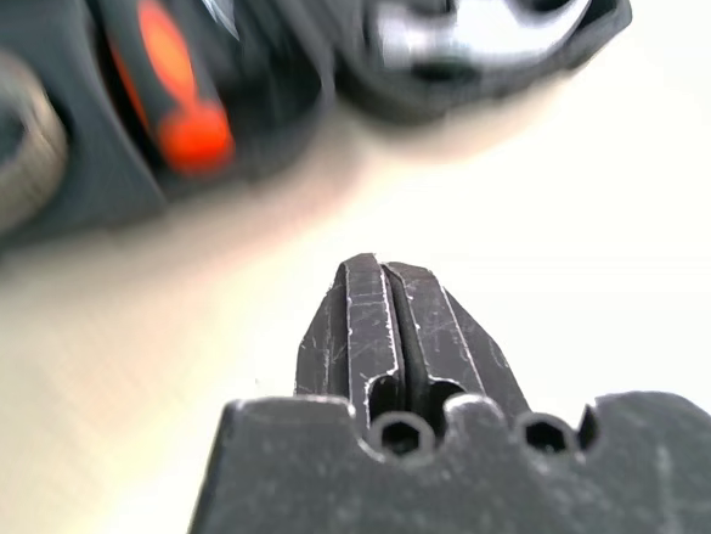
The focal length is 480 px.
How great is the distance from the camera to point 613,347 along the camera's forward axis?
0.165 m

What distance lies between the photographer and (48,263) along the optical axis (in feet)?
0.450

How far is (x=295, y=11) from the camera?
0.164 meters

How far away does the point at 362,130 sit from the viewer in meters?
0.176

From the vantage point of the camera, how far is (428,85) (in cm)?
16.7

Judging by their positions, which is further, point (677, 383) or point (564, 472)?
point (677, 383)

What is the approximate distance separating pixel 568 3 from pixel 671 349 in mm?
145

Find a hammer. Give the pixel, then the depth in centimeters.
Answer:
(486, 24), 18.8 centimeters

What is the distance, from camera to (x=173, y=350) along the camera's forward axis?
0.136 metres

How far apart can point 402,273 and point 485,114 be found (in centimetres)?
13.2

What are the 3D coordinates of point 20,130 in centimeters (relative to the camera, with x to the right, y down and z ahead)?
(-9.5, -3.9, 13.4)

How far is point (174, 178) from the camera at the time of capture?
0.471 ft

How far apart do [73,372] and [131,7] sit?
0.113 meters

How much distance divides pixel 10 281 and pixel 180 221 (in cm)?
4.9

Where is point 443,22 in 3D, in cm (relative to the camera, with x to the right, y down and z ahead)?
(3.4, -9.4, 18.4)

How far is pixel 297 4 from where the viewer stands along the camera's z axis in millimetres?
166

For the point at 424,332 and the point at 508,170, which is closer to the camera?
the point at 424,332

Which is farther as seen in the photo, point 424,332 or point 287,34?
point 287,34
